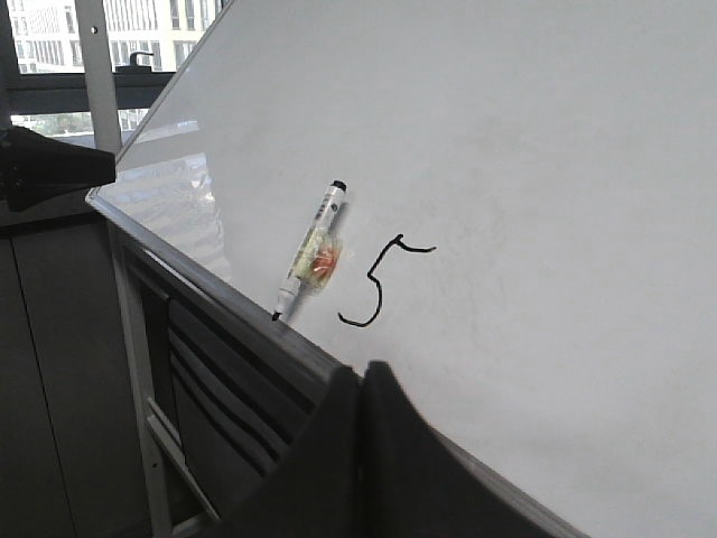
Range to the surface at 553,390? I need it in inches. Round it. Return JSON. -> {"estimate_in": 12}
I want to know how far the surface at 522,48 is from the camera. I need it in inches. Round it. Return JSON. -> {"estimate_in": 18}
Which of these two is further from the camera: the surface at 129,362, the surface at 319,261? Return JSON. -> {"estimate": "surface at 129,362"}
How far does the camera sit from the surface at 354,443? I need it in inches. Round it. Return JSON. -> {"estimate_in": 3}
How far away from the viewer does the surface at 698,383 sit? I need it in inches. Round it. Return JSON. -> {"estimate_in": 10}
